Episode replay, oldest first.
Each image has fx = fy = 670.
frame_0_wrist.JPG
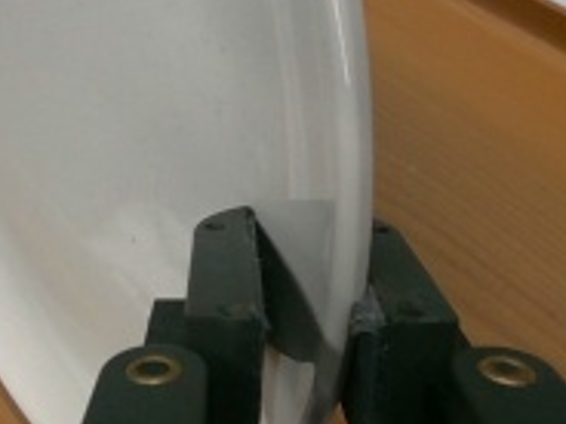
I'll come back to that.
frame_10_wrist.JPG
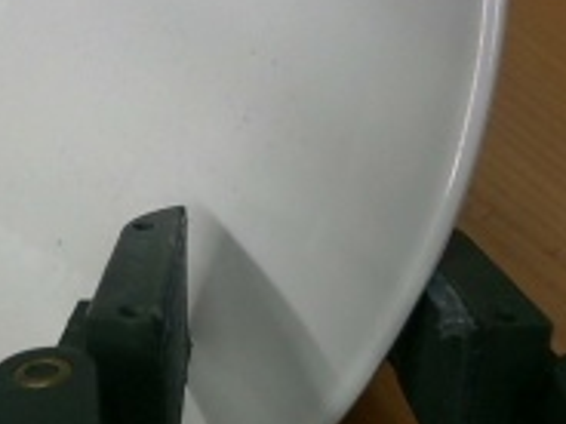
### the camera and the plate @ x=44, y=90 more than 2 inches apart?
Yes.

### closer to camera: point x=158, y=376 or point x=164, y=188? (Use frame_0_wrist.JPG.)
Point x=158, y=376 is closest.

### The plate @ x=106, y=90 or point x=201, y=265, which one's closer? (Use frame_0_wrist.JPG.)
It's point x=201, y=265.

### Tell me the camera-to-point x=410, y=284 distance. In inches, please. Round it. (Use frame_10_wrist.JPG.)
3 inches.

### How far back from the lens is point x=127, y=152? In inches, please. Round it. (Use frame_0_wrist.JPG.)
Depth: 5 inches.

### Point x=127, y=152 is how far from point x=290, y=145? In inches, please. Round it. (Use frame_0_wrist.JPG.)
It's about 2 inches.

